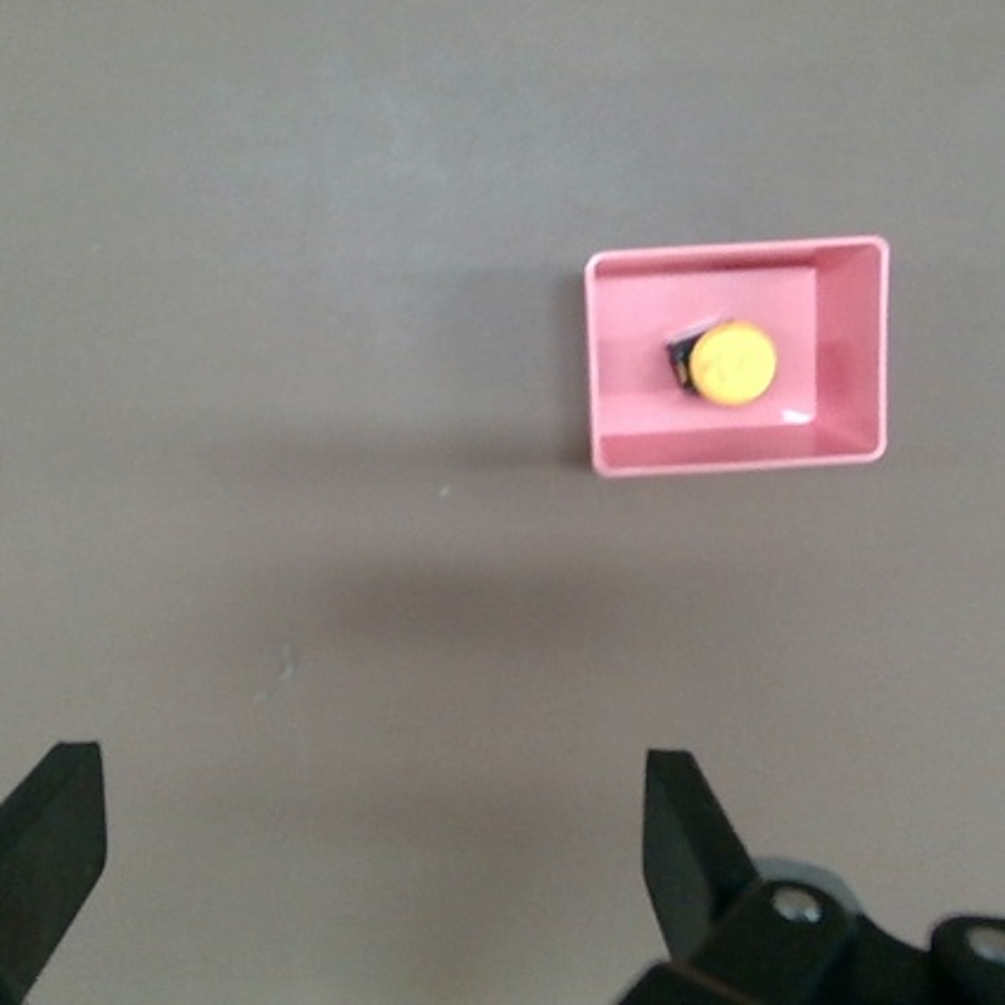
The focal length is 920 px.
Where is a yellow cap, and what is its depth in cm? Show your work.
Location: (735, 352)
Endpoints: (690, 363), (775, 363)
Span in pixels = 775 − 690 = 85 px
Actual span ≈ 4.1 cm
Distance = focal length × actual span / span in pixels = 920 × 4.1 / 85 = 44.4 cm
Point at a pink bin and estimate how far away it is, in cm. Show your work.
Location: (813, 293)
Endpoints: (590, 364), (884, 349)
Span in pixels = √((884 − 590)² + (364 − 349)²) = 294 px
Actual span ≈ 14.9 cm
Distance = focal length × actual span / span in pixels = 920 × 14.9 / 294 = 46.6 cm
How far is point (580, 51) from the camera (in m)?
0.489
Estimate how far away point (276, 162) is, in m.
0.500
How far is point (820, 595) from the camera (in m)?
0.535
